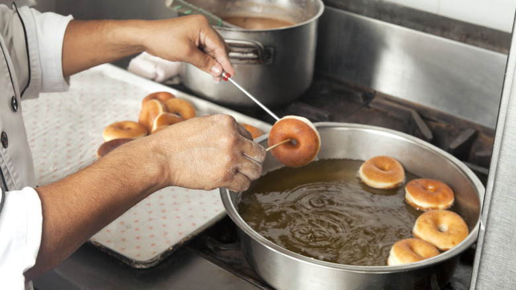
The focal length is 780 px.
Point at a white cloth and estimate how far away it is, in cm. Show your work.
Position in the image: (153, 67)
Opposite edges: (129, 63), (178, 71)
Apparent size = √((178 − 129)² + (71 − 63)²) = 50 px
Real size ≈ 11.0 cm
Depth = focal length × real size ÷ apparent size = 780 × 11.0 ÷ 50 = 171.6 cm
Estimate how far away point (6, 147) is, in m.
1.166
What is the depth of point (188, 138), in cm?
106.3
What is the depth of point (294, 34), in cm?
149.9
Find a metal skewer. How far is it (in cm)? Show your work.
Position in the image: (259, 103)
Opposite edges: (225, 71), (284, 143)
Apparent size = √((284 − 225)² + (143 − 71)²) = 93 px
Real size ≈ 15.7 cm
Depth = focal length × real size ÷ apparent size = 780 × 15.7 ÷ 93 = 131.7 cm
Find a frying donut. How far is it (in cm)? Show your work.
Position in the image: (440, 228)
Opposite edges: (414, 224), (467, 232)
Apparent size = √((467 − 414)² + (232 − 224)²) = 54 px
Real size ≈ 8.5 cm
Depth = focal length × real size ÷ apparent size = 780 × 8.5 ÷ 54 = 122.8 cm
